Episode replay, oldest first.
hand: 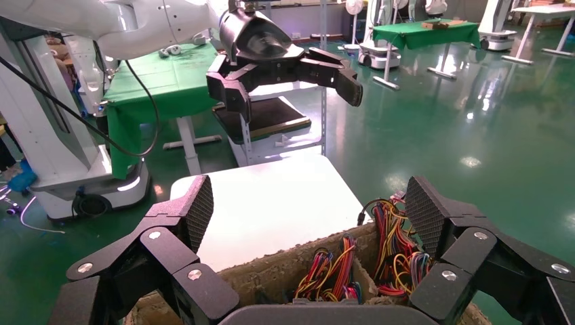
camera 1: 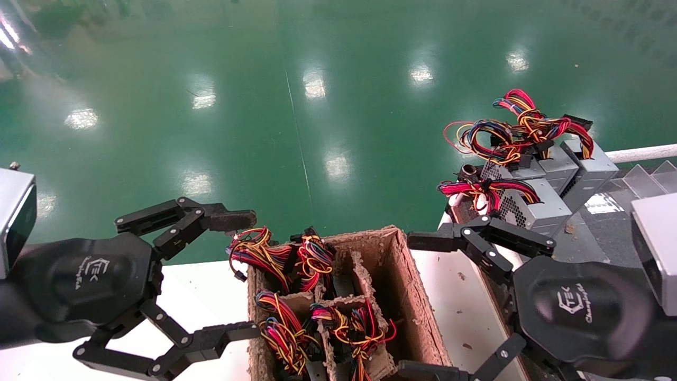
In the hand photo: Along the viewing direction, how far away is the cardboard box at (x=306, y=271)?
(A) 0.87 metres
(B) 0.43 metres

B

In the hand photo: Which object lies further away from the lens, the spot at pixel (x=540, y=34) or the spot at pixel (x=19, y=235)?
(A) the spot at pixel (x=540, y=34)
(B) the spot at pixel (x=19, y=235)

A

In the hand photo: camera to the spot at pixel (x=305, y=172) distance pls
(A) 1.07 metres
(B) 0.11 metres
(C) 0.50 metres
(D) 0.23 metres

A

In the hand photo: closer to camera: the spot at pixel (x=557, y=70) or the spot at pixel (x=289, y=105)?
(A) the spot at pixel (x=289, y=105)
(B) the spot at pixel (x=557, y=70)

A

